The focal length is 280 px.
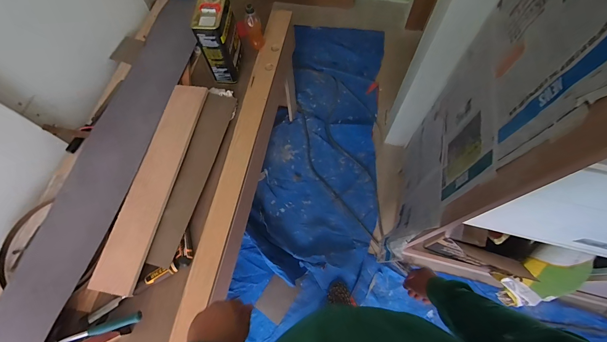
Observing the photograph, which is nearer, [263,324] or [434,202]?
[434,202]

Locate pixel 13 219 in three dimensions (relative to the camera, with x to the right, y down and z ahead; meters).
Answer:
(-0.844, 0.141, 0.814)

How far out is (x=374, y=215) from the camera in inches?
55.80

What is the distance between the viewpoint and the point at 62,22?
895mm

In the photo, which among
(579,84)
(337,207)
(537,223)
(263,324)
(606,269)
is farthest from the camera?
(337,207)

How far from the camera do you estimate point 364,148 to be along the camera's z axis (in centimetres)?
154.5

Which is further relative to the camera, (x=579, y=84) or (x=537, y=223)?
(x=537, y=223)

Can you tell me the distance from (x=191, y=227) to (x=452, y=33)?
102.0 centimetres

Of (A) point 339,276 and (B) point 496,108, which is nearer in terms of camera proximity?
(B) point 496,108

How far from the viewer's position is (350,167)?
151.0cm

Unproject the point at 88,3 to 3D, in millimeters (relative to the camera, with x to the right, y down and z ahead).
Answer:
(-733, -569, 953)

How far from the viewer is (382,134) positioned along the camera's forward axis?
5.300ft

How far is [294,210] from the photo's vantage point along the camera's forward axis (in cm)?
145.7

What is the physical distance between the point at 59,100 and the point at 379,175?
1.348m

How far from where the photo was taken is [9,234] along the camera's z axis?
79.9 cm

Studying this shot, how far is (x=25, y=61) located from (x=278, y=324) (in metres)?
1.322

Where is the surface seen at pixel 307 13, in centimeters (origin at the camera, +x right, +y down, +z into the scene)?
(2.5, -108.6, 193.3)

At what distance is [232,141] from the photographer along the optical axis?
0.921 m

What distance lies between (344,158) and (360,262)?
55.0 centimetres

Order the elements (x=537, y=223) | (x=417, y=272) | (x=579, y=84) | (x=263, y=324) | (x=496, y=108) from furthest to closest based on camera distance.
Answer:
(x=263, y=324) > (x=537, y=223) > (x=417, y=272) > (x=496, y=108) > (x=579, y=84)

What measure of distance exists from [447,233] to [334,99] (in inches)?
39.72

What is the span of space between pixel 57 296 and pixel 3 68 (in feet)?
2.158

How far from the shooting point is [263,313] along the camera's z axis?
1.297 meters
